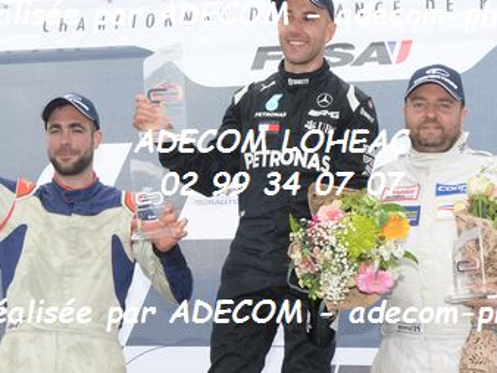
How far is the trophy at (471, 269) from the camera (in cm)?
297.0
